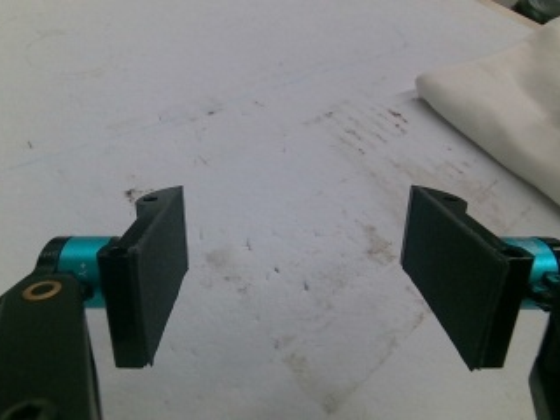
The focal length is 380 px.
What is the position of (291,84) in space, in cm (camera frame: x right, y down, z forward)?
(0.7, -8.5, 26.0)

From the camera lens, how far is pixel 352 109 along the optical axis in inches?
10.02

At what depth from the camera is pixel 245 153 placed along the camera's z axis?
20.4 cm

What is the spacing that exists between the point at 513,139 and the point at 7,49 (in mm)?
317

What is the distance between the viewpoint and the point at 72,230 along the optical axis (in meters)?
0.152

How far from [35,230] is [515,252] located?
162 mm

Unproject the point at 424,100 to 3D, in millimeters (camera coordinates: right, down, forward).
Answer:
(106, -80, 283)

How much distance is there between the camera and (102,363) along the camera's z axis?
123 millimetres

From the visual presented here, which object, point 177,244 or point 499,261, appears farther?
point 177,244

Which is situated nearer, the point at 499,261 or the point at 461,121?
the point at 499,261

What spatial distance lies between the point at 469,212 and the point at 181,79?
7.39 inches

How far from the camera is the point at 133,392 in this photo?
0.119 metres

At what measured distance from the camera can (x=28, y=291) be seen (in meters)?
0.066

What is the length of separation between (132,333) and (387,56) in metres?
0.313

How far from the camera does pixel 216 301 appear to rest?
0.478 feet

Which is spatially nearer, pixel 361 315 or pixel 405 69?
pixel 361 315

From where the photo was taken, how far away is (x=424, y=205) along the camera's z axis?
4.05 inches

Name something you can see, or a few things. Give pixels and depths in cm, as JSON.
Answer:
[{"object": "cloth", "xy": [538, 114], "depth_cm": 26.5}]
